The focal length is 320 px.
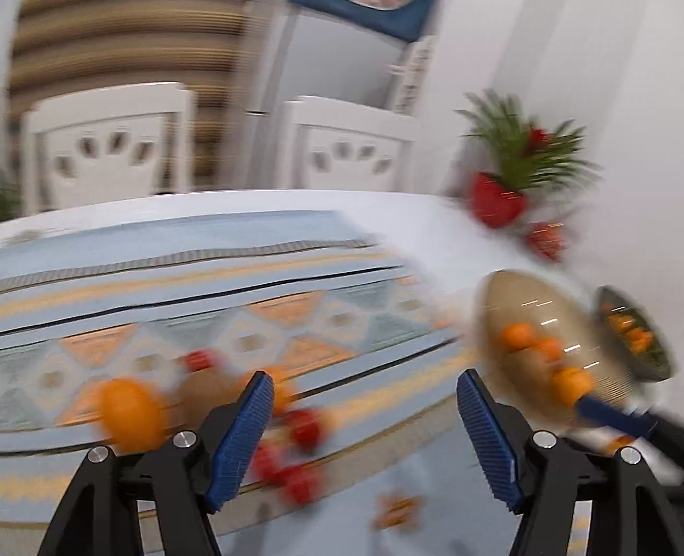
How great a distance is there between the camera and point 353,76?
3.339ft

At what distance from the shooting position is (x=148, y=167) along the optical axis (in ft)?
1.764

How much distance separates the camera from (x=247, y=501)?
0.590 feet

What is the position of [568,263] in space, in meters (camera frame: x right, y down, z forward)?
(0.592, -0.047, 0.701)

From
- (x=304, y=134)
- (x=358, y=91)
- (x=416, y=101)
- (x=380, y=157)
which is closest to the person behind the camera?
(x=304, y=134)

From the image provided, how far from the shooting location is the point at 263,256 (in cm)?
38.9

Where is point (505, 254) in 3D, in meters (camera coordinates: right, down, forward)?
(0.361, -0.055, 0.651)

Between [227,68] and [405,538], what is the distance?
1784 mm

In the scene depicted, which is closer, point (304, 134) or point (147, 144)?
point (147, 144)

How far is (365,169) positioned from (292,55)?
54.2 centimetres

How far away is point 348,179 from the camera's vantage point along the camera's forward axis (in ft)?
2.435

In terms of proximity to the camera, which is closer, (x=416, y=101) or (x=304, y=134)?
(x=304, y=134)

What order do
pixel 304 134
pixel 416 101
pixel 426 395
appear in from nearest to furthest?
pixel 426 395
pixel 304 134
pixel 416 101

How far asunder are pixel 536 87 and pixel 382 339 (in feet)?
2.805

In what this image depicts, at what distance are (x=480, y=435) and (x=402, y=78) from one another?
97.4cm

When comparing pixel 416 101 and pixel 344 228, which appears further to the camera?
pixel 416 101

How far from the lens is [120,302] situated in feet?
0.879

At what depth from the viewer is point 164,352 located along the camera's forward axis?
250 millimetres

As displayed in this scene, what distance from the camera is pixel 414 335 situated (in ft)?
1.162

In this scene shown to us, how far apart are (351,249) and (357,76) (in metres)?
0.904

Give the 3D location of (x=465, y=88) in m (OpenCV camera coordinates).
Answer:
(0.307, -0.493, 0.686)

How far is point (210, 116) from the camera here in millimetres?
1424

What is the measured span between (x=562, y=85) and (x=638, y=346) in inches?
27.28
